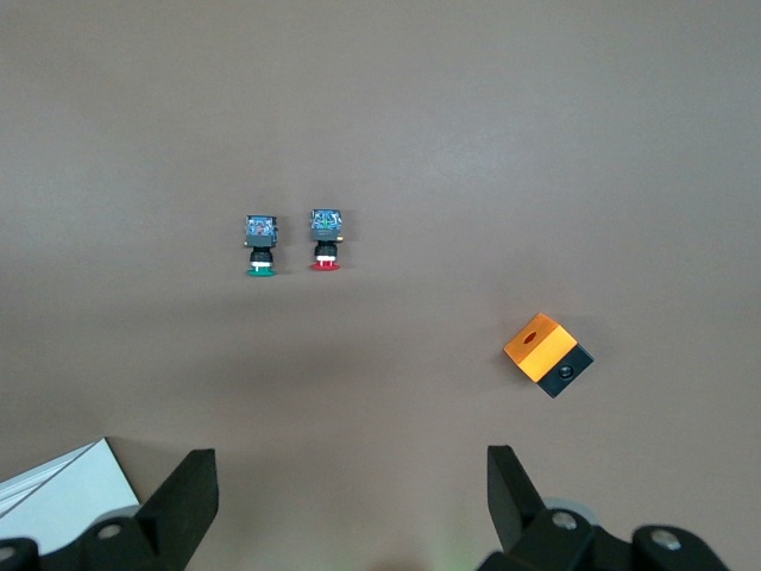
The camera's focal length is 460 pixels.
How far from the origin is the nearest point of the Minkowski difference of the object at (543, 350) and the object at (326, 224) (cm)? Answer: about 25 cm
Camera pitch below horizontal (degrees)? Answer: about 81°
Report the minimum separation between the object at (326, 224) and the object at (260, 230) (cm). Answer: about 5 cm
